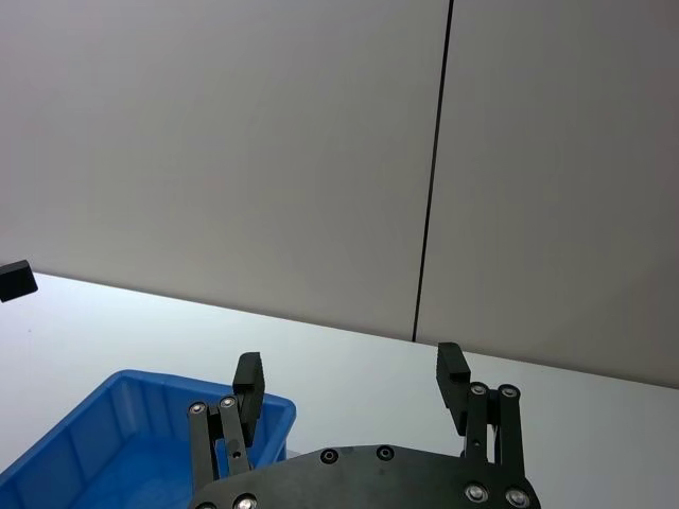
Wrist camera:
Question: Which is farther from the spot the photo was taken from, the spot at (529, 460) or the spot at (197, 171)?
Answer: the spot at (197, 171)

Question: Is it the spot at (492, 158) or the spot at (71, 293) that's farther from the camera?
Answer: the spot at (71, 293)

Question: Depth estimate for the spot at (326, 108), please. Report lengths in centimeters. A rough figure will do.
Answer: about 49 cm

Question: What depth would a depth sensor at the camera report for the spot at (321, 159)? Report lengths in centimeters. A rough figure will do.
Answer: about 52 cm

